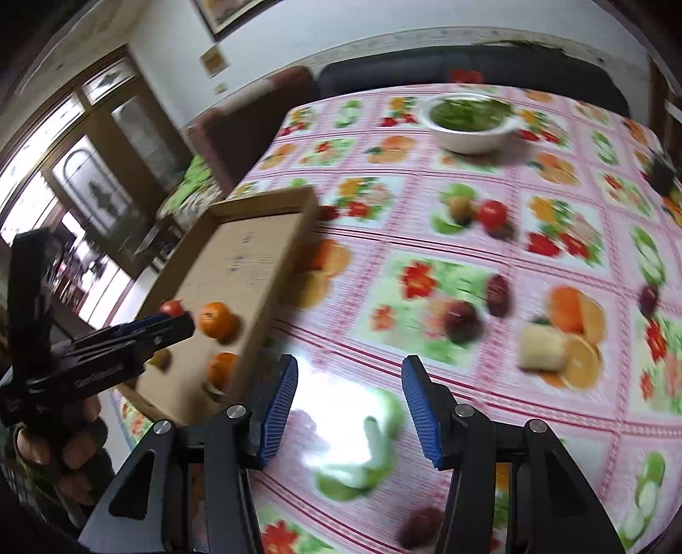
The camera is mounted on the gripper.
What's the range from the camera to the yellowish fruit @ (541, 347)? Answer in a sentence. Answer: In this image, the depth of the yellowish fruit @ (541, 347) is roughly 5.0 in.
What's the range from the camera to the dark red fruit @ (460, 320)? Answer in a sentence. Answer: In this image, the depth of the dark red fruit @ (460, 320) is roughly 6.4 in.
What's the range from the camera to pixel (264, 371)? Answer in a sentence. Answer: In this image, the depth of pixel (264, 371) is roughly 8.3 in.
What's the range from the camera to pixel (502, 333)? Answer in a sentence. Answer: In this image, the depth of pixel (502, 333) is roughly 6.6 in.
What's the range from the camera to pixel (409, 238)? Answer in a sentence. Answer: In this image, the depth of pixel (409, 238) is roughly 9.8 in.
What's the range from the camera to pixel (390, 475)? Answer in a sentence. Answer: In this image, the depth of pixel (390, 475) is roughly 5.4 in.
